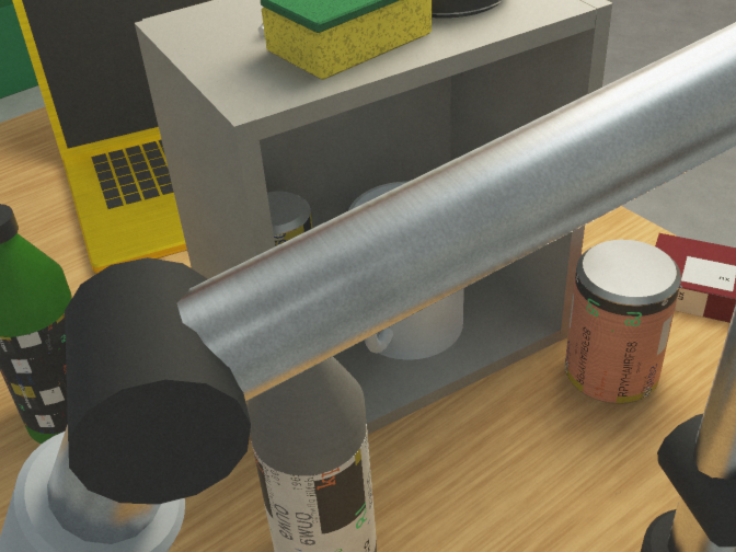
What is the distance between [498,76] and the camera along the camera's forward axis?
0.691m

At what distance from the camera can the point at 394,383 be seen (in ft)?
2.330

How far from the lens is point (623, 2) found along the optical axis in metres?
2.709

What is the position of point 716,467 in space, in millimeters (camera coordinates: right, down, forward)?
(188, 103, 483)

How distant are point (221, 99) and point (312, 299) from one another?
264 millimetres

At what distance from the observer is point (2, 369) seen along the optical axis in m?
0.652

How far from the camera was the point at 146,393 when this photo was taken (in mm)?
244

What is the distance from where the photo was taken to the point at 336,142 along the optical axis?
72.9 centimetres

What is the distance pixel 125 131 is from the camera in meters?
1.017

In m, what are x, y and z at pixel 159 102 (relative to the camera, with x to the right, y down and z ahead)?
(-0.142, -0.118, 0.610)

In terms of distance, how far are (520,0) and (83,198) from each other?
1.771ft

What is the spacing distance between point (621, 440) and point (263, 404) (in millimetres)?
308

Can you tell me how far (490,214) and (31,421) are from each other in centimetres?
51.3

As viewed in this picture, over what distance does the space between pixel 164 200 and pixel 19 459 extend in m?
0.328

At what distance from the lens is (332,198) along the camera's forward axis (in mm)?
758

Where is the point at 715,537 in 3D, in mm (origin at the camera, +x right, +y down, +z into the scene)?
(191, 143, 493)

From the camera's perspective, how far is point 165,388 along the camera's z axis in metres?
0.245

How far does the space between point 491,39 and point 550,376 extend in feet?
0.975
